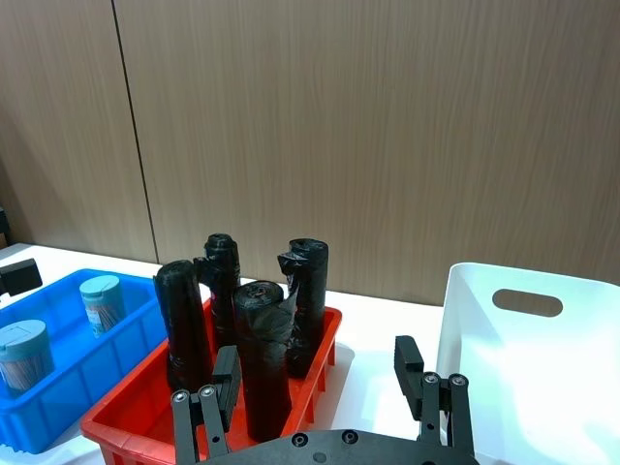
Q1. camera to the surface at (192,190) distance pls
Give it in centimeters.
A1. 68.2 cm

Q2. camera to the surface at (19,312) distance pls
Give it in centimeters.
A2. 49.6 cm

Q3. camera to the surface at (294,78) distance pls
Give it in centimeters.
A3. 55.8 cm

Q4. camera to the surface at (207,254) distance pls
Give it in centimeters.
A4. 45.6 cm

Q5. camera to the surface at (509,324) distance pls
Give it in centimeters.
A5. 49.5 cm

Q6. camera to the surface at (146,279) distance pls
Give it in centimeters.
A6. 55.3 cm

